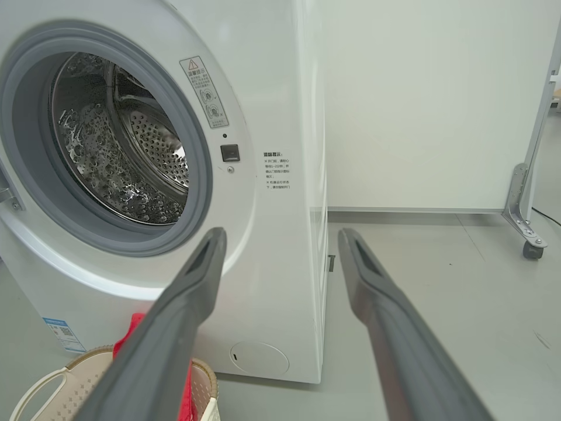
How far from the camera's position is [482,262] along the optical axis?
848 mm

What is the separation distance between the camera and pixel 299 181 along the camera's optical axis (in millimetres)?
347

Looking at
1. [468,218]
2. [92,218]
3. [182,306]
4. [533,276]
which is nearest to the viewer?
[182,306]

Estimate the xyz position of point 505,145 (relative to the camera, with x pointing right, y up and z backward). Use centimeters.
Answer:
(67.8, 19.5, -89.0)

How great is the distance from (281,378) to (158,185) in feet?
1.771

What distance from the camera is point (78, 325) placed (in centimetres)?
56.1

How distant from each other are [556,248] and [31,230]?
4.449 feet

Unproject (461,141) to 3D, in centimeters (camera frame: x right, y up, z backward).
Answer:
(55.3, 21.1, -90.7)

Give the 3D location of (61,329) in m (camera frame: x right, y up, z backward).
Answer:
(-0.485, -0.261, -0.581)

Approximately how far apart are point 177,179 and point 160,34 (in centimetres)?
45.0

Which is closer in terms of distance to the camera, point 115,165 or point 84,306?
point 84,306

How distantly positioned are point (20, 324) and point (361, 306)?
1.066 meters

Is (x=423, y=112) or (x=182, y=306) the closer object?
(x=182, y=306)

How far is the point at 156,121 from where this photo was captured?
2.331 ft

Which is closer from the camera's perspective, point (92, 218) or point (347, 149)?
point (92, 218)

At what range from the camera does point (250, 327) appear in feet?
1.560

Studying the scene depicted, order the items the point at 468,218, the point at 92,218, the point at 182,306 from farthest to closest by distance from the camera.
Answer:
the point at 468,218, the point at 92,218, the point at 182,306

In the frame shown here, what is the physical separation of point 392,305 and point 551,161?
81.14 inches

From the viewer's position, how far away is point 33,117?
430 millimetres

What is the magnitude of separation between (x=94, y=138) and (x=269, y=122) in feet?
1.784

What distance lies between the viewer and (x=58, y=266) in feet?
1.594

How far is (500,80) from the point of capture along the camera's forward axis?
0.823 m

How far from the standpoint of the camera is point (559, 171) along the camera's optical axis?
4.641 ft
